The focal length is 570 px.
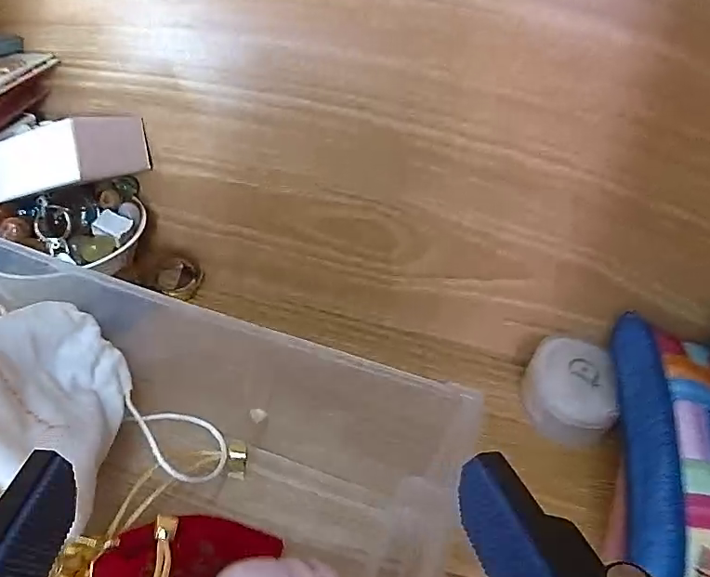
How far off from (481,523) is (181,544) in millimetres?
141

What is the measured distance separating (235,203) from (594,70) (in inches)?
8.65

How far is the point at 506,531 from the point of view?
0.090m

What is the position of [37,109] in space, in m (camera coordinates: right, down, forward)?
(-0.206, -0.123, 0.326)

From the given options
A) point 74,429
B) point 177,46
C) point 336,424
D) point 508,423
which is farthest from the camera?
point 508,423

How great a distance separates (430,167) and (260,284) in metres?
0.135

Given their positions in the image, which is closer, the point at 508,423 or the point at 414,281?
the point at 508,423

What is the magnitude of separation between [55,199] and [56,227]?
0.021 meters

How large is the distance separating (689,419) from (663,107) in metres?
0.155

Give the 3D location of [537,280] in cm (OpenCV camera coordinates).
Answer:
(10.8, -0.6, 32.8)

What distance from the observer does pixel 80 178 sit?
263 mm

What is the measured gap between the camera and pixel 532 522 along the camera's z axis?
0.283 ft

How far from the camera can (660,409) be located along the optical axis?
25.1 cm

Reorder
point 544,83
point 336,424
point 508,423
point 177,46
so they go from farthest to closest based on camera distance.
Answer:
1. point 508,423
2. point 177,46
3. point 544,83
4. point 336,424

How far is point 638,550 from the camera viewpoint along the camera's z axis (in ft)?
0.665

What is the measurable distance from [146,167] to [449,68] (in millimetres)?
187

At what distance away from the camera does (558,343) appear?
13.07 inches

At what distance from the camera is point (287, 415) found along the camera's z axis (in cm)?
25.1

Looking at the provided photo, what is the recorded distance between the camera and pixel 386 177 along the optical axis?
1.035 ft

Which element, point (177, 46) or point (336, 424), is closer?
point (336, 424)

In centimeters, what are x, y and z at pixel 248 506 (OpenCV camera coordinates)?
(-4.6, 9.8, 24.1)

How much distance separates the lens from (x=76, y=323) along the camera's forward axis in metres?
0.244

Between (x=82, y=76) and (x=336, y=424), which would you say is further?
(x=82, y=76)
